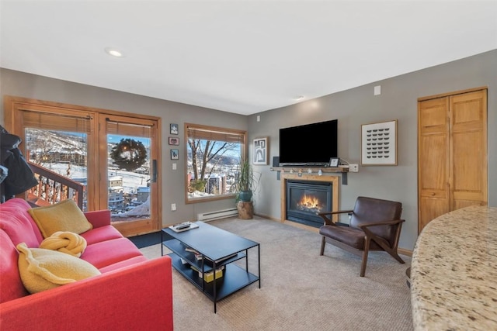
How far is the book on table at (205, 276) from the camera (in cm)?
211.5
